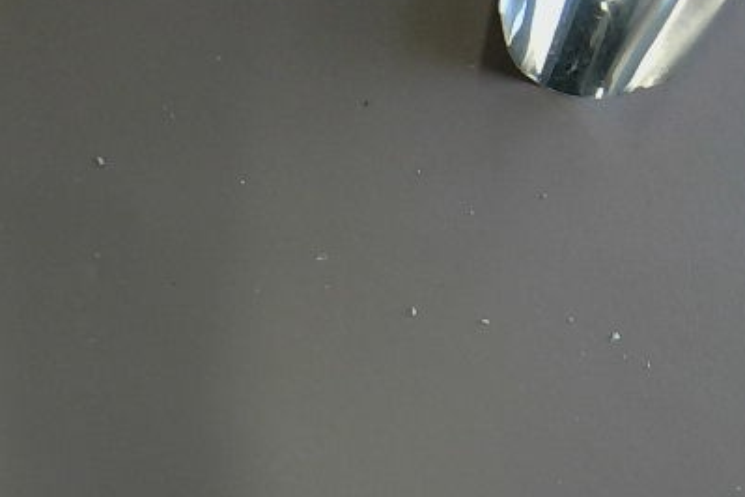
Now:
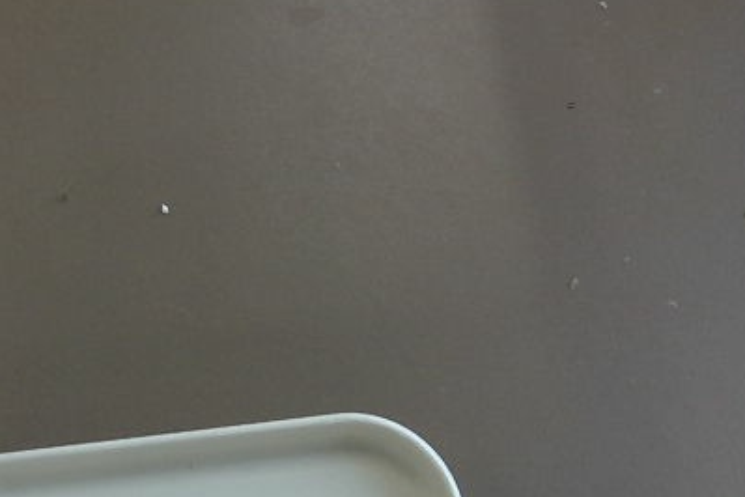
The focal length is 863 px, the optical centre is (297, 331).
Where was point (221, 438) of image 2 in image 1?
out of view
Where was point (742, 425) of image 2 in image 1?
[127, 100]
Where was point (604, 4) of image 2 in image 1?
out of view
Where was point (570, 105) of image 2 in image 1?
out of view
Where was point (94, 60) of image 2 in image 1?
out of view
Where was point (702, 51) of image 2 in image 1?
out of view
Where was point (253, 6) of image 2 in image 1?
out of view
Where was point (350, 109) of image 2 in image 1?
out of view
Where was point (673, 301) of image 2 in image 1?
out of view
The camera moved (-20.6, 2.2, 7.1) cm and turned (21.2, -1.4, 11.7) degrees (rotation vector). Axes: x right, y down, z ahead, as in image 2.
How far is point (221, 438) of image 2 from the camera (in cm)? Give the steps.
Match in image 1: out of view, so can't triangulate
Depth by eye ≈ 27.8 cm
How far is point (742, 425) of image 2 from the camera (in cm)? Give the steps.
Match in image 1: (127, 100)
Lens distortion: small
With the camera's turn undone = (127, 100) rotated by (-21.2, 1.4, -11.7) degrees = (142, 459)
Disparity in x = 142 - 742 = -600 px
Pixels from centre = 142 - 297 = -155 px
Depth = (focal length × move right - pixels from centre × move ahead) / disparity = (863 × (-20.6) - (-155) × 7.1) / (-600) = (-17777.8 - (-1100.5)) / (-600) = -16677.3 / (-600) = 27.8 cm
